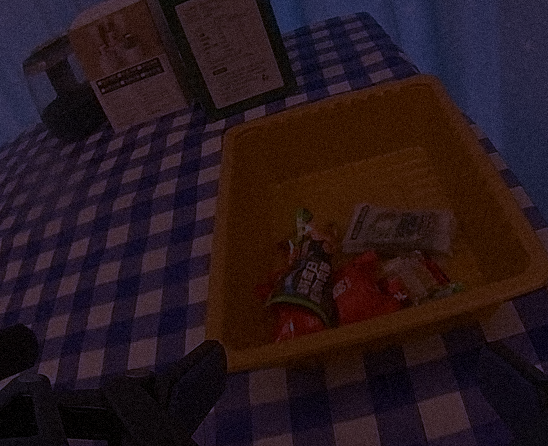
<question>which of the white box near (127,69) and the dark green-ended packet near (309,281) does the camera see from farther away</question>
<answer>white box</answer>
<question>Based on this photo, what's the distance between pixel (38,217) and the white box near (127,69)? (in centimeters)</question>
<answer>24.4</answer>
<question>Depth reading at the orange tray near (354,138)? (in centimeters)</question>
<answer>46.9</answer>
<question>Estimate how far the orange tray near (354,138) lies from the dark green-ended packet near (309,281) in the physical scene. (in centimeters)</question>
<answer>18.0</answer>
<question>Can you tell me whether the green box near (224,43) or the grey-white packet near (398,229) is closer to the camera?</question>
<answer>grey-white packet</answer>
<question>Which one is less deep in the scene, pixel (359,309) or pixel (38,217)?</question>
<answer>pixel (359,309)</answer>
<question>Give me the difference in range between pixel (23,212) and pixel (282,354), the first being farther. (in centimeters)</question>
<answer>38.2</answer>
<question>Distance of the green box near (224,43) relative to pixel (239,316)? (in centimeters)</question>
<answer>37.8</answer>
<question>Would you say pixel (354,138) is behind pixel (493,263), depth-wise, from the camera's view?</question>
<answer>Yes.</answer>
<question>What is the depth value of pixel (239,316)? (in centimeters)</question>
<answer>32.5</answer>
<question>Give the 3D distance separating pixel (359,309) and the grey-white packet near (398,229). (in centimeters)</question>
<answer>8.0</answer>
